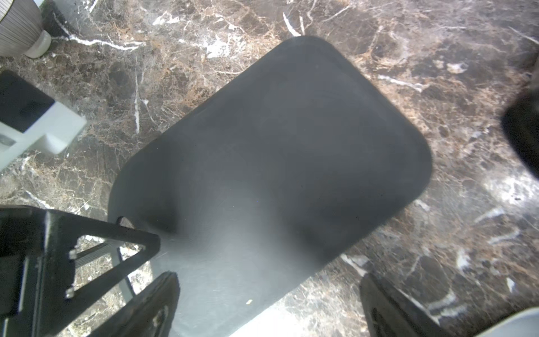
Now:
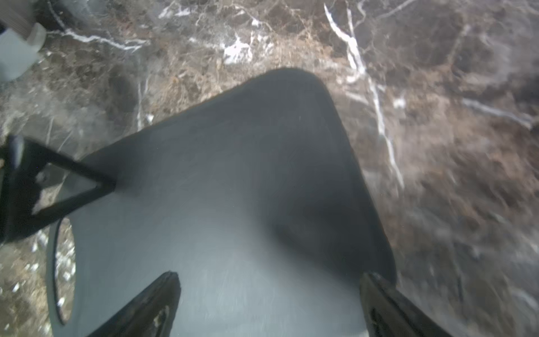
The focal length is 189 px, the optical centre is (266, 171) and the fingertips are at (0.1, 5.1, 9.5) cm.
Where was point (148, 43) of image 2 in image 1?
[143, 44]
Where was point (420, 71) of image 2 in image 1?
[351, 57]
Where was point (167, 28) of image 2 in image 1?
[160, 32]
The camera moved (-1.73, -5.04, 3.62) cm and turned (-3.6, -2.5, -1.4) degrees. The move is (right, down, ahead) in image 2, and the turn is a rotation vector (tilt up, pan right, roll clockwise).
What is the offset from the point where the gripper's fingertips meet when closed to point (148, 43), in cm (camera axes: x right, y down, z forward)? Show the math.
In image 1: (143, 44)
Lens distortion: small, but non-square pixels can throw off triangulation
Depth ≈ 21.9 cm
Right of the camera ≈ -13.8 cm
Down from the camera ≈ -13.9 cm
From the fingertips = (right, down, depth) − fingertips = (-13.8, -13.9, 21.9) − (0.1, 5.1, 9.5) = (-13.9, -19.0, 12.4) cm
Would the fingertips close on that exact spot? no
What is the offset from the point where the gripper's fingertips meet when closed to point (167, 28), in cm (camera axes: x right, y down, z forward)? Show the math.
In image 1: (160, 32)
Lens distortion: small, but non-square pixels can throw off triangulation
Depth ≈ 21.5 cm
Right of the camera ≈ -11.3 cm
Down from the camera ≈ -15.2 cm
From the fingertips = (right, down, depth) − fingertips = (-11.3, -15.2, 21.5) − (0.1, 5.1, 9.5) = (-11.4, -20.3, 12.0) cm
Would the fingertips close on that exact spot? no
